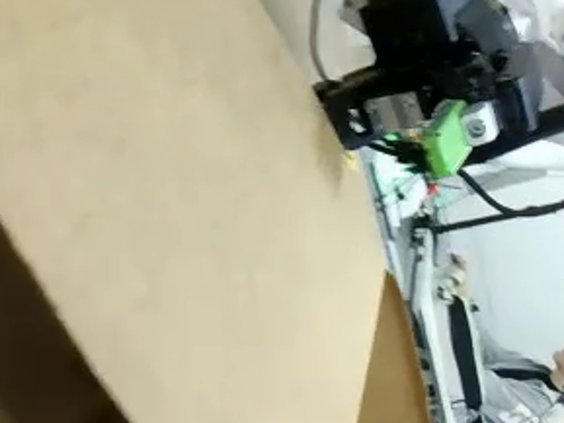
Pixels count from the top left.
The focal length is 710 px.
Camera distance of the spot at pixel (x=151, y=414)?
13.0 cm
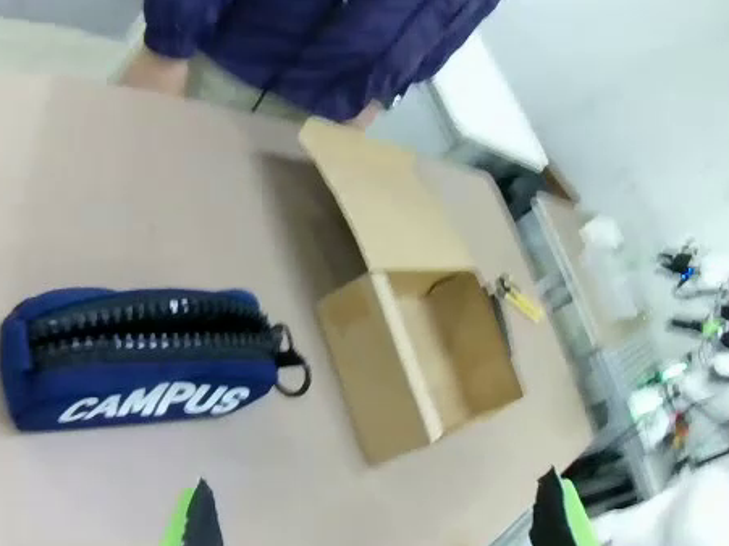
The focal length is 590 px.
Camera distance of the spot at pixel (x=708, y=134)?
290.5 cm
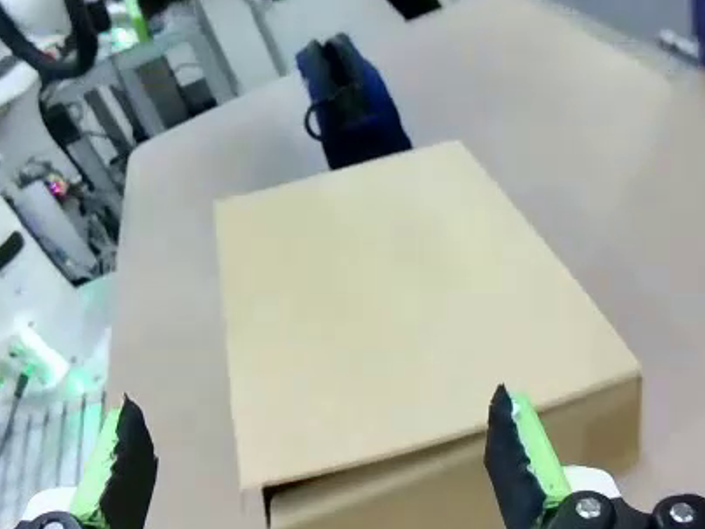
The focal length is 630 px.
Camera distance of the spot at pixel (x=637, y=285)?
40.7 cm
